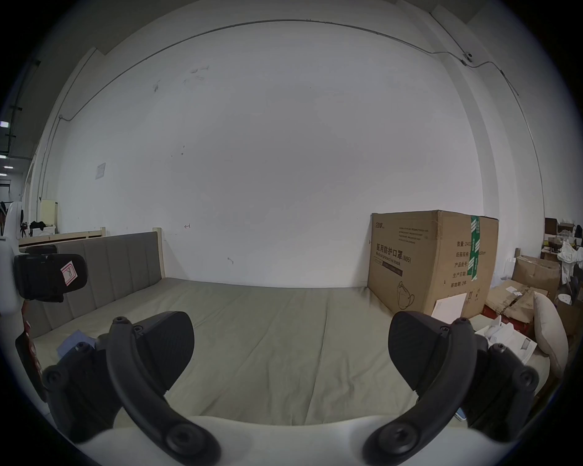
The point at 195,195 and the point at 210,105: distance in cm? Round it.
Approx. 73 cm.

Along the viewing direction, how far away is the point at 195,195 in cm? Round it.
Approx. 108 cm.

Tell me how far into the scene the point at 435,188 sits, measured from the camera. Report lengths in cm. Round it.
Approx. 104 cm.

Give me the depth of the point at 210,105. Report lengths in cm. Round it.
Approx. 103 cm.

